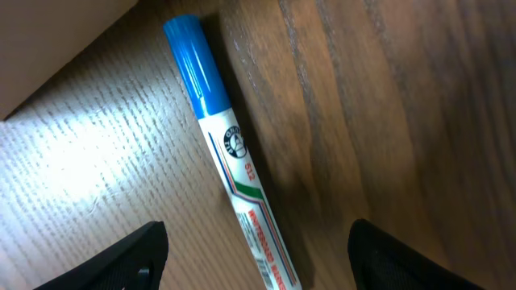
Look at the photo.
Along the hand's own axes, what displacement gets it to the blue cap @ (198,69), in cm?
Left 2.2 cm, up 5.5 cm, forward 3.1 cm
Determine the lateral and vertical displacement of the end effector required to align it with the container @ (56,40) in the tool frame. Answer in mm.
Left 71 mm, up 66 mm
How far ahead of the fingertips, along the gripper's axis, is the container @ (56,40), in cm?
Approx. 2.7 cm
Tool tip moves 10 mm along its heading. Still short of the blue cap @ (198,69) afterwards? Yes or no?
Yes
